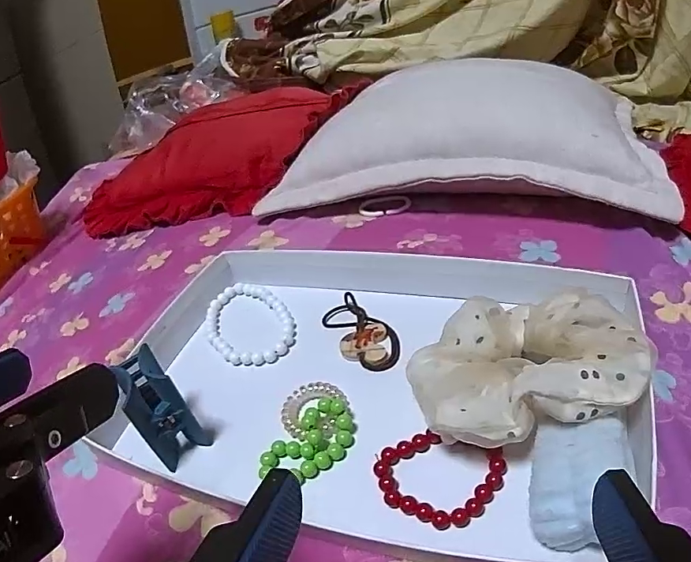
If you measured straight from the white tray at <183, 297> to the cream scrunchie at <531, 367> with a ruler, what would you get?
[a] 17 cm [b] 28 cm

[b] 28 cm

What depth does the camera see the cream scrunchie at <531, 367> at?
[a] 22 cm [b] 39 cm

[a] 22 cm

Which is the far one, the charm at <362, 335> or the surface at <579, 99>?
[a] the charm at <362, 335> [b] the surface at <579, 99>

[b] the surface at <579, 99>

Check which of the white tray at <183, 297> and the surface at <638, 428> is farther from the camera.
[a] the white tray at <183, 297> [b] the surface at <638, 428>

[a] the white tray at <183, 297>

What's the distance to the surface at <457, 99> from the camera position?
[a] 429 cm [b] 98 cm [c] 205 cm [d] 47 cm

[d] 47 cm

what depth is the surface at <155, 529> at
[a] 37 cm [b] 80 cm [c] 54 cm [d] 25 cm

[d] 25 cm

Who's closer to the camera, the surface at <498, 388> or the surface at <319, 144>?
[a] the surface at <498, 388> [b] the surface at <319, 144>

[a] the surface at <498, 388>

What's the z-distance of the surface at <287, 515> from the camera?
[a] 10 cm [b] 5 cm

[a] 10 cm

